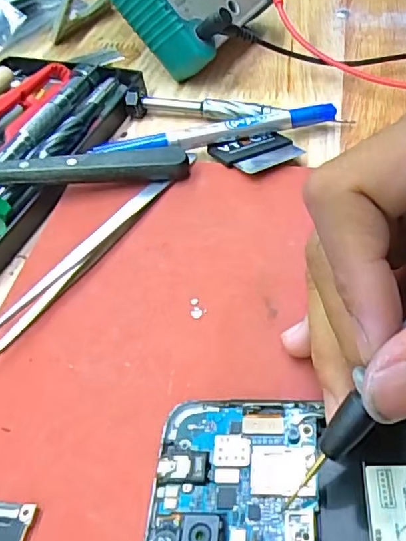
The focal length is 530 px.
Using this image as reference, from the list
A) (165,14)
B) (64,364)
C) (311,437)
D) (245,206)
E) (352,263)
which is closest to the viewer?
(352,263)

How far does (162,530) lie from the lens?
0.154 metres

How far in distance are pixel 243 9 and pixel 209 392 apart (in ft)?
0.854

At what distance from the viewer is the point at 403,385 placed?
0.120m

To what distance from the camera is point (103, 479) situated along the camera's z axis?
0.559 ft

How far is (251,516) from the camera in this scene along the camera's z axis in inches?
5.98

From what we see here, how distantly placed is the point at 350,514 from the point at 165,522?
0.166 feet

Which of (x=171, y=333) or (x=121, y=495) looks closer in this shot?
(x=121, y=495)

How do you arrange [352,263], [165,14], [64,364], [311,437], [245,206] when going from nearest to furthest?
[352,263] < [311,437] < [64,364] < [245,206] < [165,14]

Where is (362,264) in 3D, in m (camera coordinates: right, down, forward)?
(0.039, -0.002, 0.126)

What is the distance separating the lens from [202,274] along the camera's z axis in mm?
217

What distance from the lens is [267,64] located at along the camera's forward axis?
1.089 ft

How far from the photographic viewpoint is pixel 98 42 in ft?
1.249

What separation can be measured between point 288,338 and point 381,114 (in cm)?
16.9

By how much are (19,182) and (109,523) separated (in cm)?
14.9

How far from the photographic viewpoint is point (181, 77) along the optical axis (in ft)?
1.062

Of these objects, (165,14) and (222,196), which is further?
(165,14)

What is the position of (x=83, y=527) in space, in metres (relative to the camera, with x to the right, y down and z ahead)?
(-0.032, 0.070, 0.163)

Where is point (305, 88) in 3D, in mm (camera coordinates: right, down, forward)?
(64, -115, 314)

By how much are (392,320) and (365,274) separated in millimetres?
13

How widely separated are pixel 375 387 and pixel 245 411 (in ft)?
0.195

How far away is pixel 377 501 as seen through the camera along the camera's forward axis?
0.152 metres

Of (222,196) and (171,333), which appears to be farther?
(222,196)
